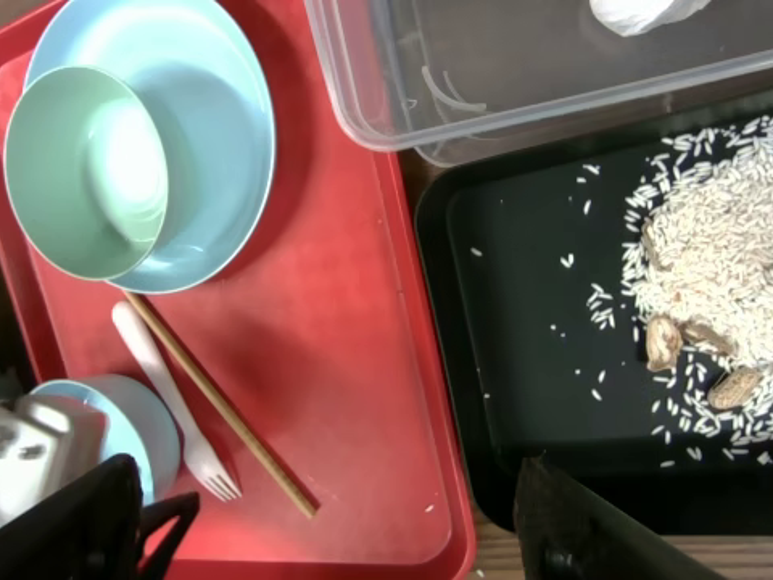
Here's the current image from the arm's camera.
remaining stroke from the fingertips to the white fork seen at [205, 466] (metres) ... 0.202
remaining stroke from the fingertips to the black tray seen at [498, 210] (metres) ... 0.190
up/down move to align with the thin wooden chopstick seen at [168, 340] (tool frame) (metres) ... 0.106 down
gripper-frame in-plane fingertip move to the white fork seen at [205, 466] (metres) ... 0.085 left; 0.187 down
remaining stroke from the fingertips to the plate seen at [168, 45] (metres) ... 0.265
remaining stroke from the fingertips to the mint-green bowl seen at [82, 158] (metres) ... 0.273
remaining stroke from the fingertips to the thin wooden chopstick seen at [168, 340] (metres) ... 0.232
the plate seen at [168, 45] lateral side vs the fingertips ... left
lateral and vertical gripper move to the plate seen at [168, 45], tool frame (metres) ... 0.095 left; 0.074 up
